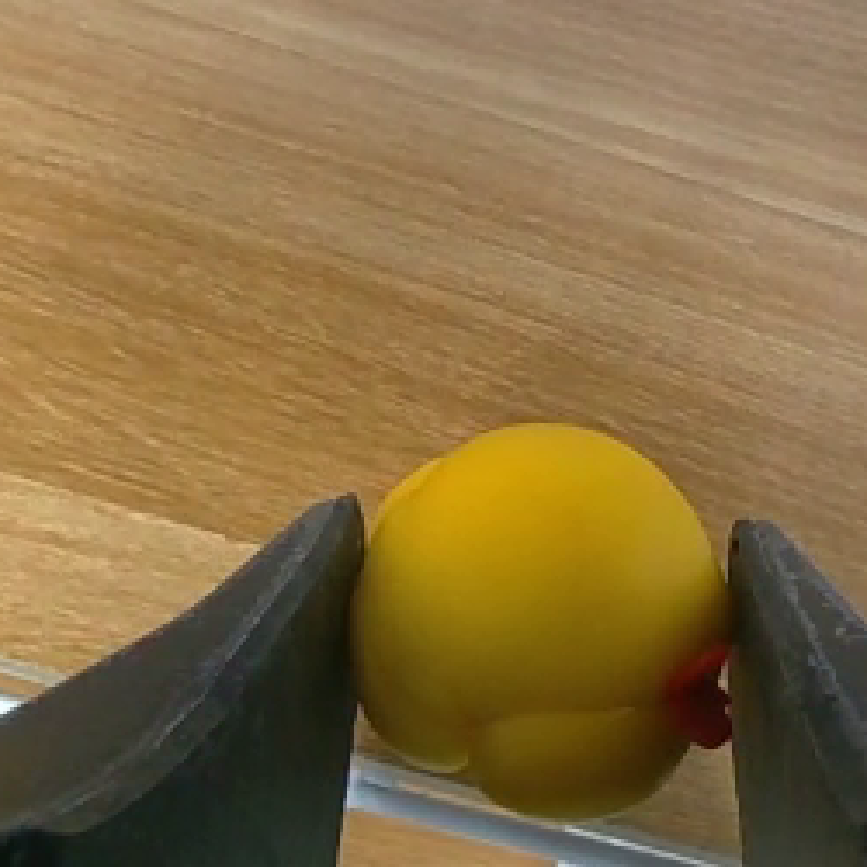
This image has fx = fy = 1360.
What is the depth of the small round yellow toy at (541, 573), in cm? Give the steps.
Real size ≈ 4.0 cm
Edges: (541, 424), (541, 816)
Apparent size = 816 - 424 = 392 px
Distance from the camera = focal length × real size / apparent size = 1360 × 4.0 / 392 = 13.9 cm
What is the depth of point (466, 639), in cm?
13.2
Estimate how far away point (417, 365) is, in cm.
18.8
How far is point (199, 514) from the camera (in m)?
0.172
